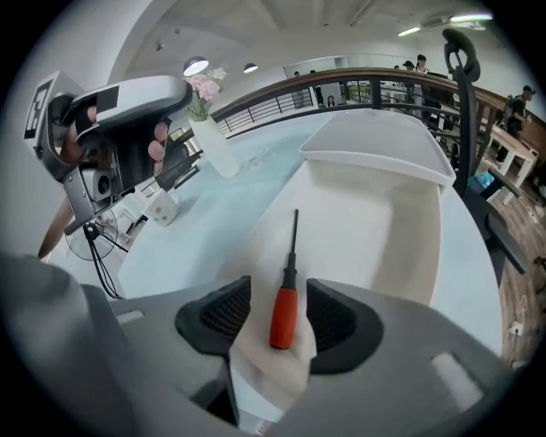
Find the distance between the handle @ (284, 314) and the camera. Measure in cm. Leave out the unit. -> 10.3
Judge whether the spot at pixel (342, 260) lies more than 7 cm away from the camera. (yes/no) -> Yes.
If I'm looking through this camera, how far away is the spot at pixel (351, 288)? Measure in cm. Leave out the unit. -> 7.4
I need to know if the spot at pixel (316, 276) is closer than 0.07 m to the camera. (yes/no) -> No.
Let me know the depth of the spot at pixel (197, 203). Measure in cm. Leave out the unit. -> 34.6
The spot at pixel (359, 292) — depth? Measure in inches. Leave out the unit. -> 2.7
